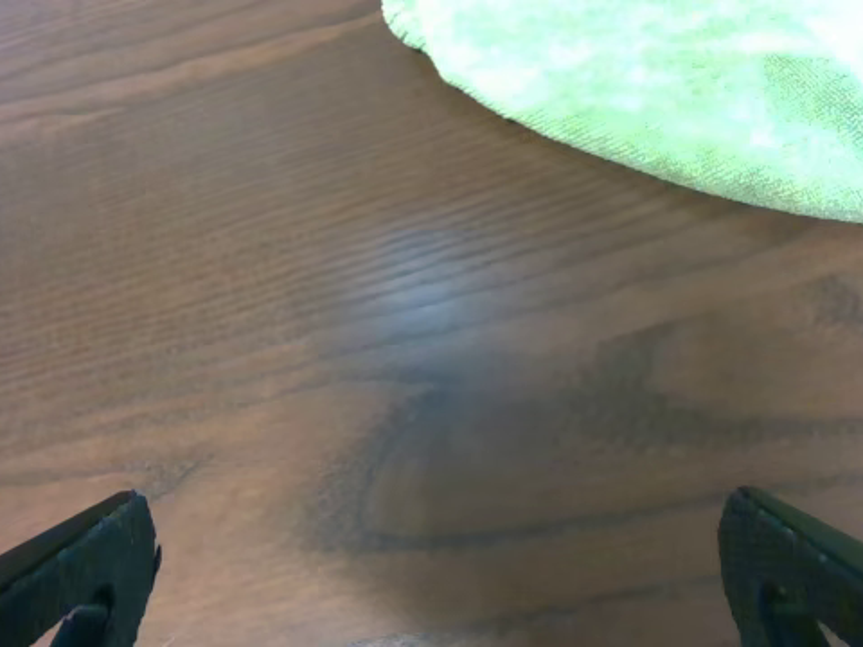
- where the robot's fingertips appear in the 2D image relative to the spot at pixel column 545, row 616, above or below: above
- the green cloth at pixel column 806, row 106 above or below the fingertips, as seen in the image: above
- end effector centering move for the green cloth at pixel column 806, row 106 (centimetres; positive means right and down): (13, -6)
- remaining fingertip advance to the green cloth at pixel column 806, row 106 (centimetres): 14
